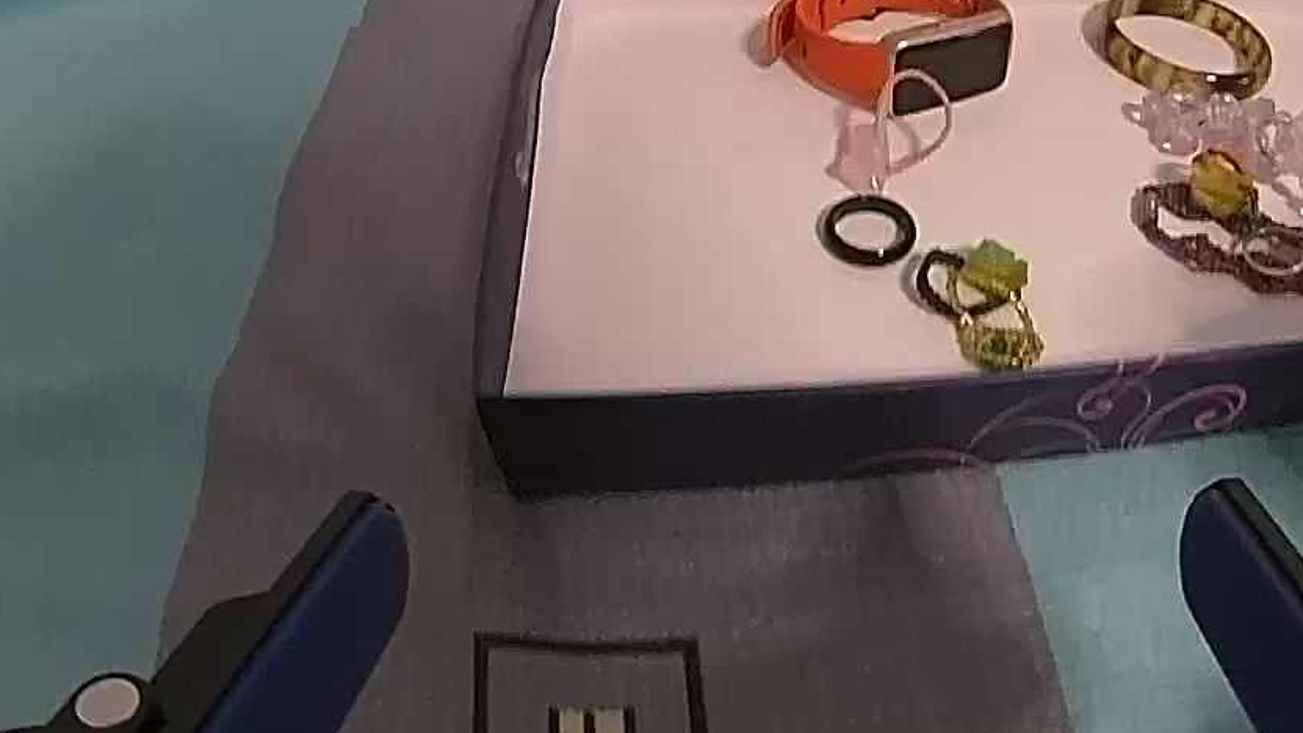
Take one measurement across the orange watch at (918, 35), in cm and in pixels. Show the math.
Real span ~ 7.3 cm
Endpoints: (766, 35), (1012, 35)
Span in the image = 1012 - 766 = 246 px
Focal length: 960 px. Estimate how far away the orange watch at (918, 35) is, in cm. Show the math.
Distance from the camera = focal length * real span / span in the image = 960 * 7.3 / 246 = 28.5 cm
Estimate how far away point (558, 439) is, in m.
0.164
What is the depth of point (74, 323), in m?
0.199
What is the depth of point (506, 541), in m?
0.169
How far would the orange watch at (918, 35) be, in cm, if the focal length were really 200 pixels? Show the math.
Distance from the camera = focal length * real span / span in the image = 200 * 7.3 / 246 = 5.9 cm
